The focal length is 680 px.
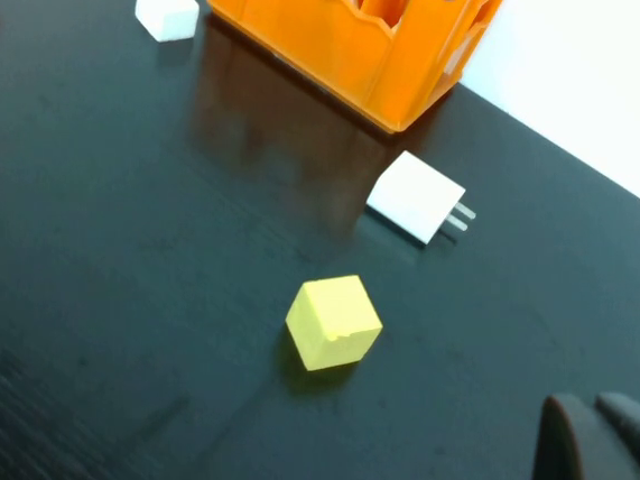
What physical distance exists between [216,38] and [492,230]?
0.263 m

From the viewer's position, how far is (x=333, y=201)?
471 mm

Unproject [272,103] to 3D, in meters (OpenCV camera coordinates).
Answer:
(-0.036, -0.103, 0.519)

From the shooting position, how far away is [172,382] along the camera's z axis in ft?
1.125

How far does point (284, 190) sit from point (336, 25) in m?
0.143

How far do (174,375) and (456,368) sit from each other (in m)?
0.171

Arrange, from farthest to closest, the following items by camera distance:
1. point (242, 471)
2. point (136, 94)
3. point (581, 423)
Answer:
point (136, 94)
point (242, 471)
point (581, 423)

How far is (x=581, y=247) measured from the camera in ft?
1.744

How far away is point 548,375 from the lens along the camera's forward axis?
0.433m

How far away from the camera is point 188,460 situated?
1.056ft

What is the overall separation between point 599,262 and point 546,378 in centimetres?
13.8

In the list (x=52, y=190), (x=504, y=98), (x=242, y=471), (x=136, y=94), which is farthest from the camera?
(x=504, y=98)

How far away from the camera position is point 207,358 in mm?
359

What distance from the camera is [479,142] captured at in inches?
22.73

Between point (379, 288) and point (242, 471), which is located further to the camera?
point (379, 288)

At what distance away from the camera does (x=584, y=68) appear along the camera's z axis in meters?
0.589

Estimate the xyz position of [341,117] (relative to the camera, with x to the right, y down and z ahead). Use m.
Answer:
(0.017, -0.096, 0.537)

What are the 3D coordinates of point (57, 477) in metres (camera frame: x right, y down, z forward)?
(-0.116, 0.105, 0.299)

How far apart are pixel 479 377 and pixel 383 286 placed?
0.265 ft

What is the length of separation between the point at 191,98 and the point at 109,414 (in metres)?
0.249

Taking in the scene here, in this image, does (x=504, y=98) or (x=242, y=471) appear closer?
(x=242, y=471)

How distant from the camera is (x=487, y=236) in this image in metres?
0.503

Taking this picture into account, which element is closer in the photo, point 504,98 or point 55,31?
point 55,31
